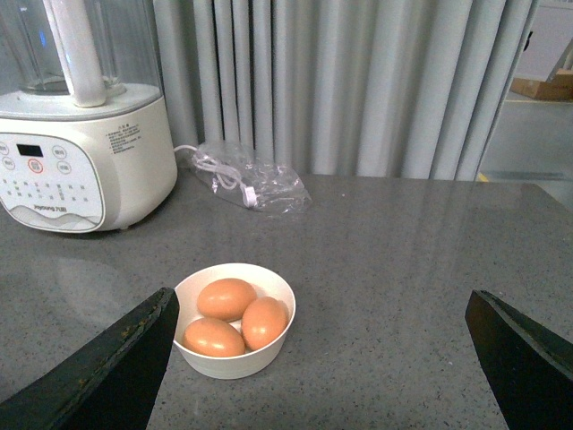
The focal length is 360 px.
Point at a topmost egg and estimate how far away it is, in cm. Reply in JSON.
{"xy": [224, 300], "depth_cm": 34.1}
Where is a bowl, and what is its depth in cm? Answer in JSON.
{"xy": [265, 281], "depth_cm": 36.5}
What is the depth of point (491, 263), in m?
0.458
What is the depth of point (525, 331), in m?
0.080
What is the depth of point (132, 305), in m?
0.383
